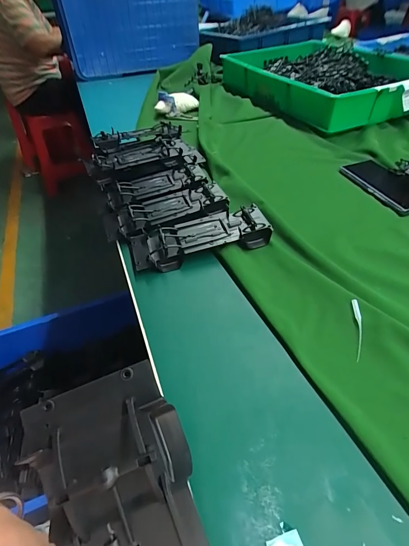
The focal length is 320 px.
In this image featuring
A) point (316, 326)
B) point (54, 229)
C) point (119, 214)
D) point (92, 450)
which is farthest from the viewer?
point (54, 229)

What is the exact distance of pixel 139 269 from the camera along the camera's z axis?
1.411ft

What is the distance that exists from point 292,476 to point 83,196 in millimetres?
1739

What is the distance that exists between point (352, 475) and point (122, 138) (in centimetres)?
63.7

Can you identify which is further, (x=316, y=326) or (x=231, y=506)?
(x=316, y=326)

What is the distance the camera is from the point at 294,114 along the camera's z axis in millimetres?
718

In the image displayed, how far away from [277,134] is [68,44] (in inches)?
44.62

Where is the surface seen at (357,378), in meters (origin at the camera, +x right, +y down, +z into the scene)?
(0.147, 0.101, 0.306)

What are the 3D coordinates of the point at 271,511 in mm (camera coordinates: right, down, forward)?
(51, 181, 243)

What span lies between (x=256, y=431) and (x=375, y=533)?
0.10 meters

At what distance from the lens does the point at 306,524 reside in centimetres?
23.5

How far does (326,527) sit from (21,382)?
0.94 m

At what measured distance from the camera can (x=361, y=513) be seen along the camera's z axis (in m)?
0.24

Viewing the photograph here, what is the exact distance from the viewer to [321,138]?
2.205 ft

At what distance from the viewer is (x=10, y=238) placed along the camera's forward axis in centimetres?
174.6

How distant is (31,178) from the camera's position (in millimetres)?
2173

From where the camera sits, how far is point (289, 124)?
72.8cm

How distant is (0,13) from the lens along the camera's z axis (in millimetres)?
1297

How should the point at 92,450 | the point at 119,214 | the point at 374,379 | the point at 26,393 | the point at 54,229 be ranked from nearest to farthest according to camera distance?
the point at 92,450, the point at 374,379, the point at 119,214, the point at 26,393, the point at 54,229

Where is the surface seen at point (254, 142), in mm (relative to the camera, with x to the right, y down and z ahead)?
(107, -278, 681)

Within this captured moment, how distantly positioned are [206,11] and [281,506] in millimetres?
1611

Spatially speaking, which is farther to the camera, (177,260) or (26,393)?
(26,393)

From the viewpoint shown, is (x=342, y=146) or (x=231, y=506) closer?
(x=231, y=506)
